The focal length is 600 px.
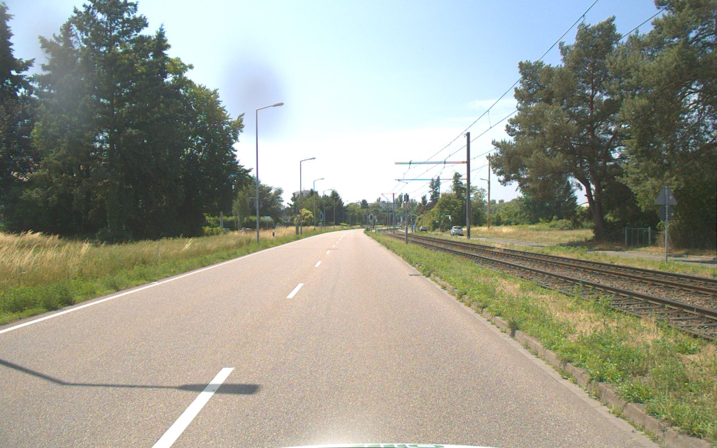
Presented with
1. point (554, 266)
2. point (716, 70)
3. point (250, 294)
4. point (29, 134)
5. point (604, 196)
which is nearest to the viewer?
point (250, 294)

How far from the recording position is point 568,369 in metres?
6.16

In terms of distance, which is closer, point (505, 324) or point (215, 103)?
point (505, 324)

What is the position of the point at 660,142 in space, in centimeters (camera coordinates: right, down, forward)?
(1403, -352, 2858)

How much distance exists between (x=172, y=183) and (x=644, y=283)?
2013 inches

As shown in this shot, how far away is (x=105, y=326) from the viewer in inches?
337

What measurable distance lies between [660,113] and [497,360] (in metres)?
25.7

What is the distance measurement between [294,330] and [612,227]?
43.7 m

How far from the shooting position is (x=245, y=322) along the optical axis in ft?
29.7

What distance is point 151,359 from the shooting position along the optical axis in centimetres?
656

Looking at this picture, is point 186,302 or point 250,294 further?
point 250,294

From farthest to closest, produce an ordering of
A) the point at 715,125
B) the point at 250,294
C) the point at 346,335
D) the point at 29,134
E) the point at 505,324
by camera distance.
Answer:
the point at 29,134
the point at 715,125
the point at 250,294
the point at 505,324
the point at 346,335

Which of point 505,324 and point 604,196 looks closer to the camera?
point 505,324

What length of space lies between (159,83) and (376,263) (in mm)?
33862

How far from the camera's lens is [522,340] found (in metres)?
7.80

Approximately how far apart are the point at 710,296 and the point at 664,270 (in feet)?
22.2

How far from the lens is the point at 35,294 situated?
34.6 feet

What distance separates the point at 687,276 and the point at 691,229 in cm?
1993

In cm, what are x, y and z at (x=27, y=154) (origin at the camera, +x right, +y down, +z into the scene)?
(-3088, -576, 5534)

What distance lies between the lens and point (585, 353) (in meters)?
6.16

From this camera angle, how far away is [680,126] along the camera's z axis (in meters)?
28.0

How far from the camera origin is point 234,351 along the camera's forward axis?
23.1 feet

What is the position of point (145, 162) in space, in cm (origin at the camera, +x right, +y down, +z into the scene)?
(-1735, -441, 4789)
